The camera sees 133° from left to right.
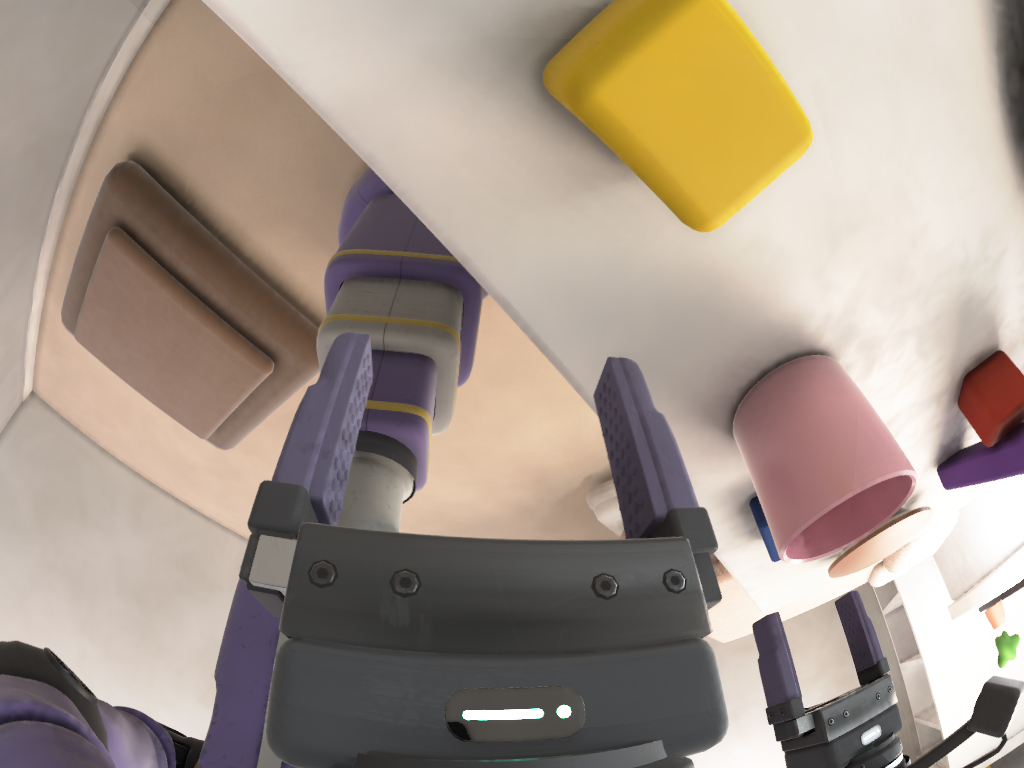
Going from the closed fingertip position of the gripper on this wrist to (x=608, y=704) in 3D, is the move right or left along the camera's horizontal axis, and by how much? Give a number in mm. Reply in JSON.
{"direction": "right", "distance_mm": 21}

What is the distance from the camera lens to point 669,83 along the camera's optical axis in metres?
0.079

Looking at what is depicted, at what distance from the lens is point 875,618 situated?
114.50 inches

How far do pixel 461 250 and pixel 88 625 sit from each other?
2629mm

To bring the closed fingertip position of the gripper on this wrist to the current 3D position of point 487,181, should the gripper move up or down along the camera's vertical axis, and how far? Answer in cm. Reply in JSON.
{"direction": "up", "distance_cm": 7.0}

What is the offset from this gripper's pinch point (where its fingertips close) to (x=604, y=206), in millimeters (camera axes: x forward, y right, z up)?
(30, 43, 64)

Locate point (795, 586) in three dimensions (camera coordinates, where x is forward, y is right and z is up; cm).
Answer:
(55.3, 45.4, -32.4)

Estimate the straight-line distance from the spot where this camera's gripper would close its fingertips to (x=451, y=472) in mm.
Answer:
1783

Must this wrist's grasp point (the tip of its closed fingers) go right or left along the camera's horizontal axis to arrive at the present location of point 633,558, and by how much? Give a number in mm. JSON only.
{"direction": "right", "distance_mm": 28}

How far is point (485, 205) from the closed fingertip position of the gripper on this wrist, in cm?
6.9

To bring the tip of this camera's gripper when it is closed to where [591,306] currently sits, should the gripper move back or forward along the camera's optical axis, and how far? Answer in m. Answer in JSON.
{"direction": "forward", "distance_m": 0.062}

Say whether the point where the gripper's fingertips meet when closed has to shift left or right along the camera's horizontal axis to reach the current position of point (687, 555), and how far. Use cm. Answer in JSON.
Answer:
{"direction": "right", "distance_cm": 3.9}

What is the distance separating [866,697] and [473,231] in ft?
1.036

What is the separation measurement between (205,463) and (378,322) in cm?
188.0

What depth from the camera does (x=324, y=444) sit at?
0.293 feet

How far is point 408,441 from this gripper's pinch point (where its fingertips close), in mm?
388

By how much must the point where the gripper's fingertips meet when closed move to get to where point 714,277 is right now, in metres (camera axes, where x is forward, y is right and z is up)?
(0.053, 0.099, 0.043)

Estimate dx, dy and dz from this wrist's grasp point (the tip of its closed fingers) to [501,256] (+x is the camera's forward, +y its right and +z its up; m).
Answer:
(0.044, 0.003, 0.046)

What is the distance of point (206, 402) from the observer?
48.69 inches

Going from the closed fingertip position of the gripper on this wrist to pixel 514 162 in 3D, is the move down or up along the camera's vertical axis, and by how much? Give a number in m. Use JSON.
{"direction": "up", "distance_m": 0.075}
